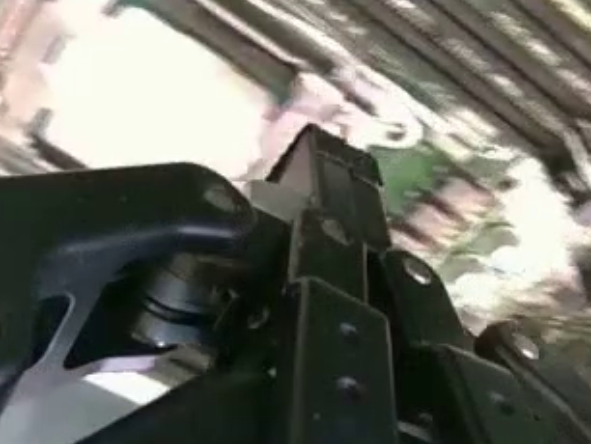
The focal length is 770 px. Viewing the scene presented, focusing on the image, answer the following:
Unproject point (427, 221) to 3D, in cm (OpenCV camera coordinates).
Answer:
(3.3, 0.0, 19.5)

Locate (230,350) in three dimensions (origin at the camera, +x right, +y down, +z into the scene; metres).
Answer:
(-0.010, 0.019, 0.112)

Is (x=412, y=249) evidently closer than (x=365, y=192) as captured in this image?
No

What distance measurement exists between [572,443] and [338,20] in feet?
0.315

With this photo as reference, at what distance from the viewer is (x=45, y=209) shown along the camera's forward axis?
9.2 cm

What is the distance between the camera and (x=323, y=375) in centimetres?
8.5

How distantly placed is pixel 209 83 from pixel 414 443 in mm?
97

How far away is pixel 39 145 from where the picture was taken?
0.589ft

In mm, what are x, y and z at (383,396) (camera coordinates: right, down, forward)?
(10, 20, 87)

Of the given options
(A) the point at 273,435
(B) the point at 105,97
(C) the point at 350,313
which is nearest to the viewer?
(A) the point at 273,435

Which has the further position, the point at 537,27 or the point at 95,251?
the point at 537,27

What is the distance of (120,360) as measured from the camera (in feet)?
0.360

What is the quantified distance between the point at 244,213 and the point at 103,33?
6.7cm

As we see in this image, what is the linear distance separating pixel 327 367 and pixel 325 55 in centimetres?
9.6

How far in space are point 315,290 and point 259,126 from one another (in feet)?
0.266

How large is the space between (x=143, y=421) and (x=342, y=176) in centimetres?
8.0

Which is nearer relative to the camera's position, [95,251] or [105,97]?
[95,251]

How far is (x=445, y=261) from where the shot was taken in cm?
20.8

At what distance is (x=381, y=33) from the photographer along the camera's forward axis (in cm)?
16.4

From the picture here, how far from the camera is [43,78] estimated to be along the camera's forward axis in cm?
16.7

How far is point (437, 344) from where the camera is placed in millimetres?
106

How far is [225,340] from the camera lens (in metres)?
0.115

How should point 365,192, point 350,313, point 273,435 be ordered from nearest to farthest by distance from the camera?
point 273,435 < point 350,313 < point 365,192
